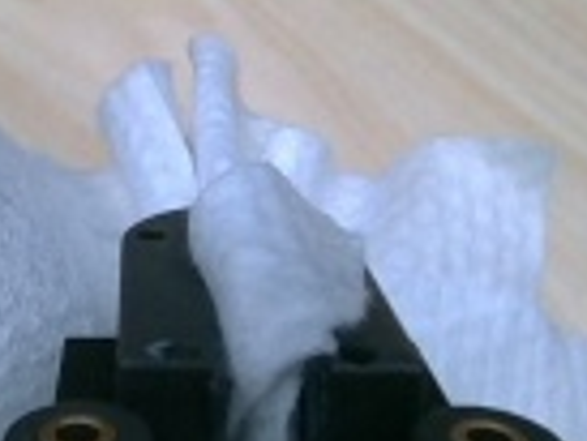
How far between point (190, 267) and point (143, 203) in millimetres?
14

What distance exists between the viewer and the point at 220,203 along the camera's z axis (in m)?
0.091

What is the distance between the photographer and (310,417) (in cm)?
7.8

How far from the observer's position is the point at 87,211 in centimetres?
10.5

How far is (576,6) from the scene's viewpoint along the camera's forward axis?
211 mm

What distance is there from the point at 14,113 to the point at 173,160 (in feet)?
0.279

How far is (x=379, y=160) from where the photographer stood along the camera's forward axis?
0.180m

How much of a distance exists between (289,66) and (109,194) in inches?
3.52

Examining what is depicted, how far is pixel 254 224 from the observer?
0.293 ft

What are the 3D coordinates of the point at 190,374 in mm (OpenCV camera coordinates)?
(-8, 12, 73)

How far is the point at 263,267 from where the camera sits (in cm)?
8.6

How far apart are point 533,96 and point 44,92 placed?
97 mm

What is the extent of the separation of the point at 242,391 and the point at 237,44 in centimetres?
12.2

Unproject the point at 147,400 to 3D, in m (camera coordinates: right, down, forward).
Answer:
(-0.012, 0.014, 0.073)

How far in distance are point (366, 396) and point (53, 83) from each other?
123 mm

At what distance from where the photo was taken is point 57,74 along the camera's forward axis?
18.0 cm

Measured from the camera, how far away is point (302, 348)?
0.265 feet

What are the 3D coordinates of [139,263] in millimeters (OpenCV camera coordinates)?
(-15, 4, 87)
